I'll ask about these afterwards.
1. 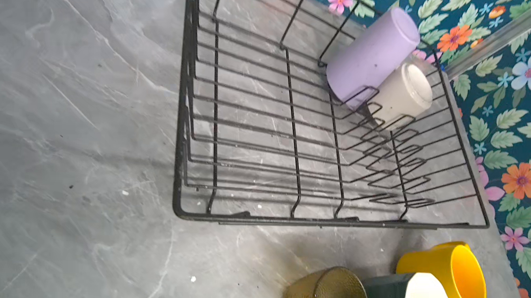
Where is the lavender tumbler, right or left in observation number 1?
Right

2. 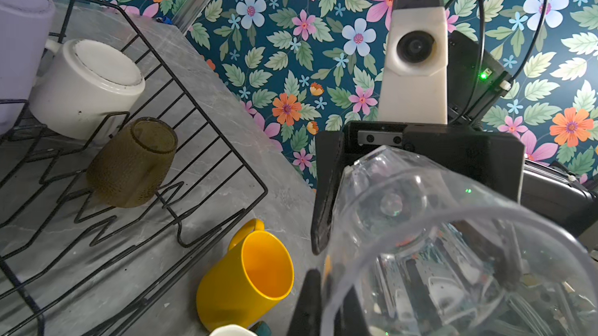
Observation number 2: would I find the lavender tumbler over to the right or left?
Left

